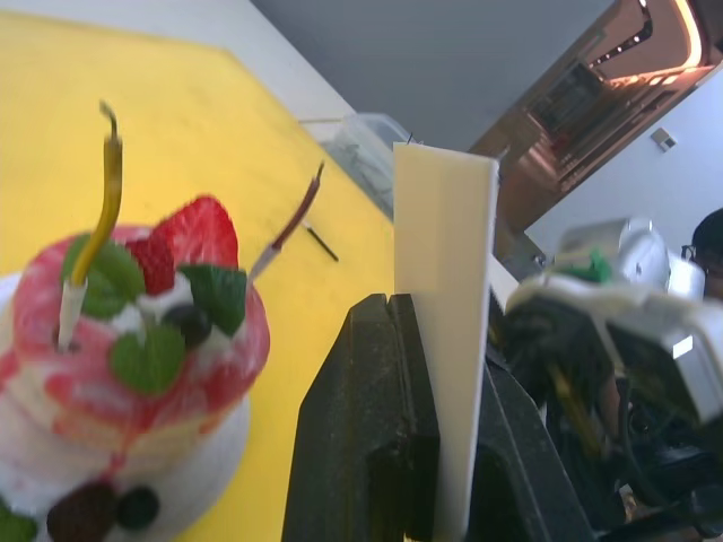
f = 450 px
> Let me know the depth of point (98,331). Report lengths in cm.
About 11.7 centimeters from the camera.
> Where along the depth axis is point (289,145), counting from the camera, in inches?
16.9 inches from the camera.
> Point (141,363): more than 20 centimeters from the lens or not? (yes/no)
no
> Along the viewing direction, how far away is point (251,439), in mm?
Around 192 millimeters.
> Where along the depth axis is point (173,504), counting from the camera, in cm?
Maybe 14.9 centimeters.
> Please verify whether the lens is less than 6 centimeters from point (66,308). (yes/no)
no
